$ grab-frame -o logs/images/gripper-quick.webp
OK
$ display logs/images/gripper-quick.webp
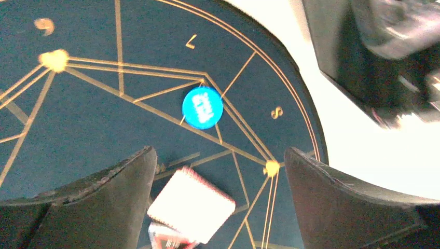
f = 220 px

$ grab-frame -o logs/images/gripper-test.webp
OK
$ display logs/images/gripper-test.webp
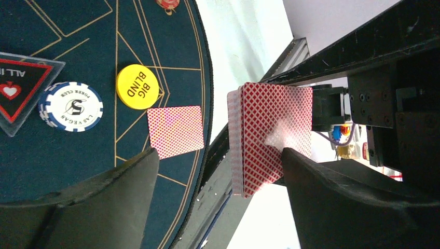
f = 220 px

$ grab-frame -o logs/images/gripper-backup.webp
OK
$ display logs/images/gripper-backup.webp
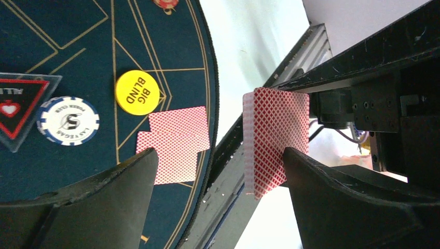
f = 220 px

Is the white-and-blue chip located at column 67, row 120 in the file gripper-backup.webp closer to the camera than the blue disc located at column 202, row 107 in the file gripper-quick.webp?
yes
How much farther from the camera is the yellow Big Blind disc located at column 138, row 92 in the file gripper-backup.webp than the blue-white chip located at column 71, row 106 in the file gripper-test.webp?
3 inches
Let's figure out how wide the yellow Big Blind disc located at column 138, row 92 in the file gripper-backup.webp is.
2 inches
